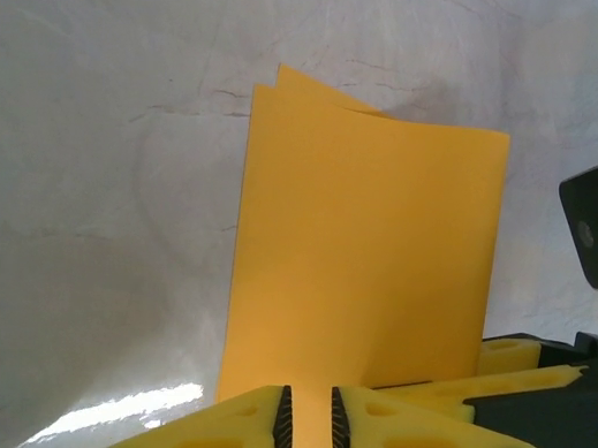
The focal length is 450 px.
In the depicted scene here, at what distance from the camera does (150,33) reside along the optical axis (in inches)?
3.61

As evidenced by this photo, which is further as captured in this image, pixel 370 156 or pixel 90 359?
pixel 370 156

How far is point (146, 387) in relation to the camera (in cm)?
10.4

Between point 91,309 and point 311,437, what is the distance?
8.2cm

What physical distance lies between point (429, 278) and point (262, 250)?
2.33 inches

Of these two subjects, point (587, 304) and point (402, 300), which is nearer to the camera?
point (402, 300)

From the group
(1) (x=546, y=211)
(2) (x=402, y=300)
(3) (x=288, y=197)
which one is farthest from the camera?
(1) (x=546, y=211)

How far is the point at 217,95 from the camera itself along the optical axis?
0.340 feet

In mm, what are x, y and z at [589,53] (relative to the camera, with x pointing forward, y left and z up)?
(253, -164, 96)

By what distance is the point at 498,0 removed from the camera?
0.582ft

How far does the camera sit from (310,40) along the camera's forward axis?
119mm

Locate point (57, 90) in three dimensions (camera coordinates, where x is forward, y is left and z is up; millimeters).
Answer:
(82, 43, 24)

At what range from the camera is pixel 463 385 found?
128 millimetres

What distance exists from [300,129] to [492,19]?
0.357 ft

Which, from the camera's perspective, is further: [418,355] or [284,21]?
[418,355]

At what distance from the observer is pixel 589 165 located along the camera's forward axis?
0.935 feet

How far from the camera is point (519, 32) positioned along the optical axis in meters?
0.193

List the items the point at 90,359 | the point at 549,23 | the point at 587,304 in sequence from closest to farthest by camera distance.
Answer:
1. the point at 90,359
2. the point at 549,23
3. the point at 587,304

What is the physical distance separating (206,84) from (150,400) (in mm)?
74

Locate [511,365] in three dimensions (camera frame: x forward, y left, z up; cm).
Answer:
(15.3, -7.4, -4.9)

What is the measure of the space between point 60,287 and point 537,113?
21.9cm

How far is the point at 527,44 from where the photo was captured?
20.0 centimetres

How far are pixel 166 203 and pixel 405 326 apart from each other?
86mm
